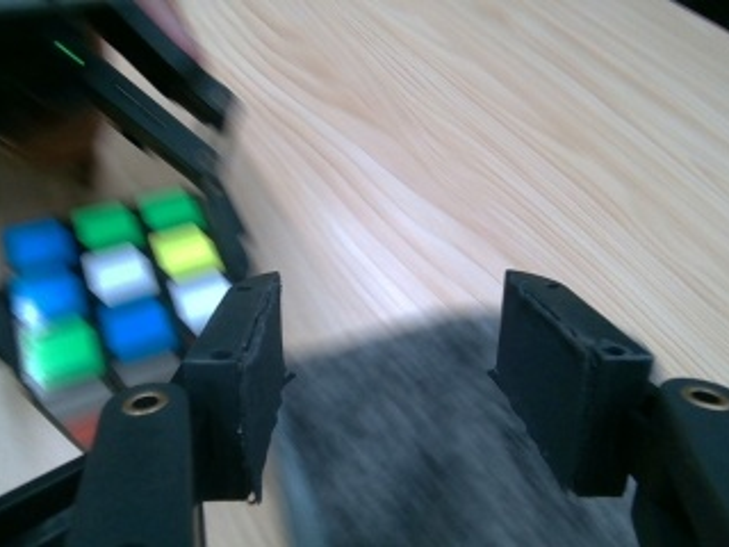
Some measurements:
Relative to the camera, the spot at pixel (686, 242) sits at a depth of 25.7 centimetres.
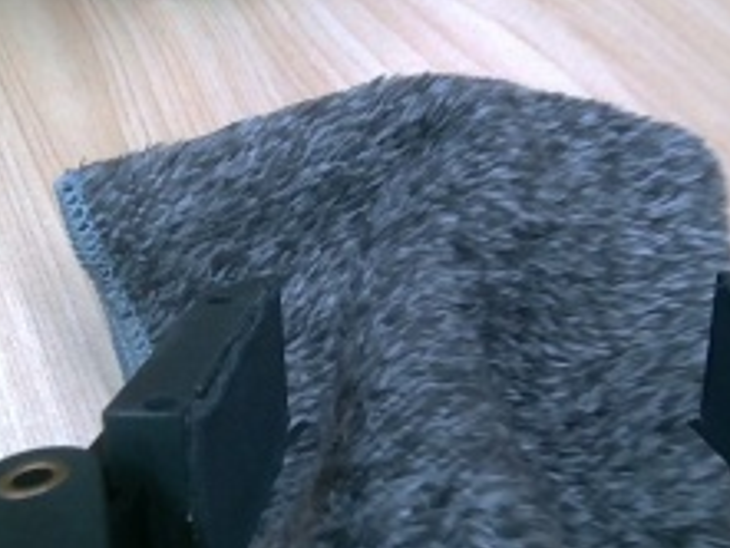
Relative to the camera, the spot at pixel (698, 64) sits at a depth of 20.5 centimetres.
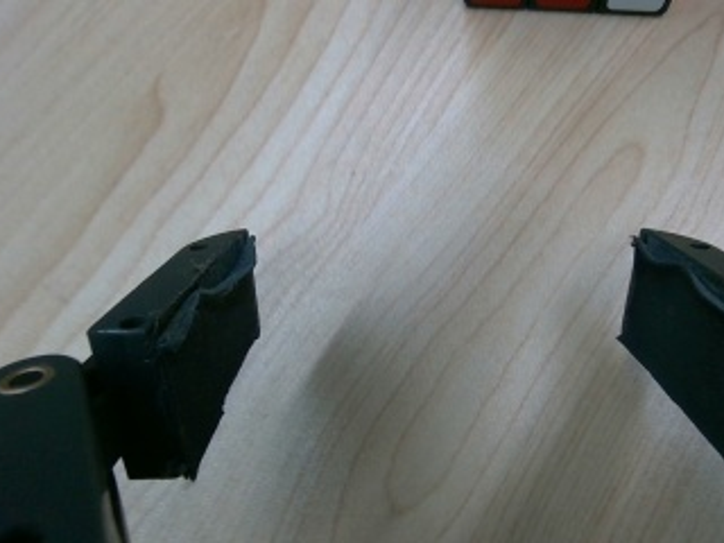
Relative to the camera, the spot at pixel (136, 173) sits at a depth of 15.0 centimetres.
